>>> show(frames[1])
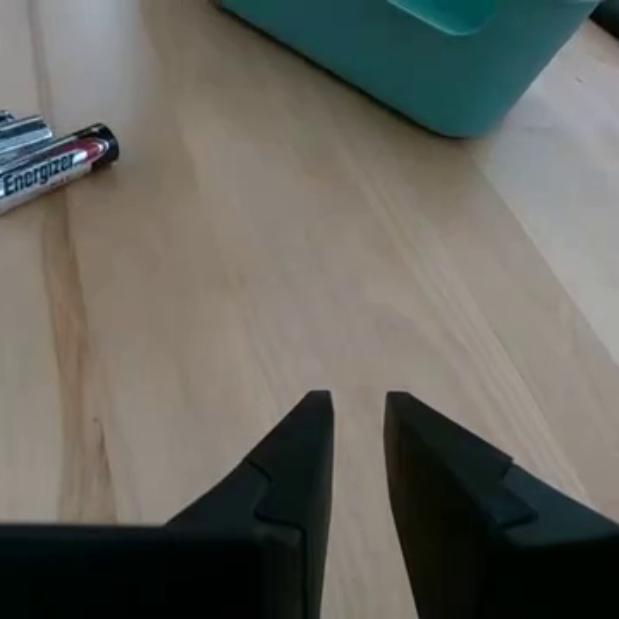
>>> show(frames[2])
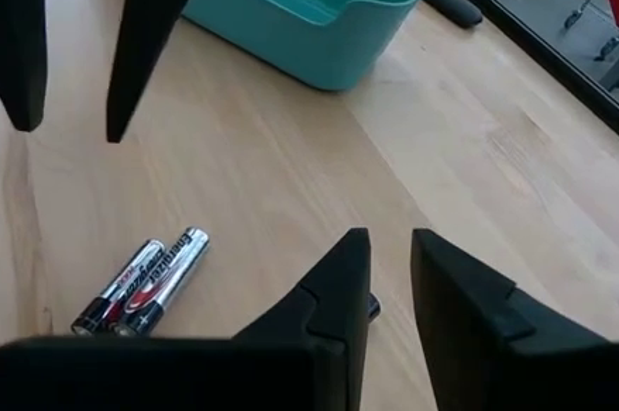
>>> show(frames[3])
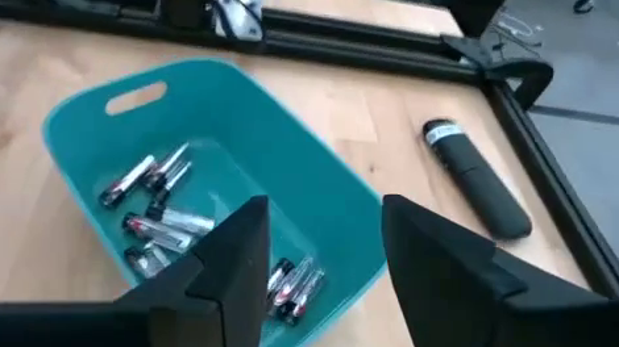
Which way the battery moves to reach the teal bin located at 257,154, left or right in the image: right.
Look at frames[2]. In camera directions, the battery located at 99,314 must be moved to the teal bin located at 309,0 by 55 millimeters right, 200 millimeters up and 242 millimeters forward.
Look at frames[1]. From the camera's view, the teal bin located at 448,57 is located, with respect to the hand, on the right.
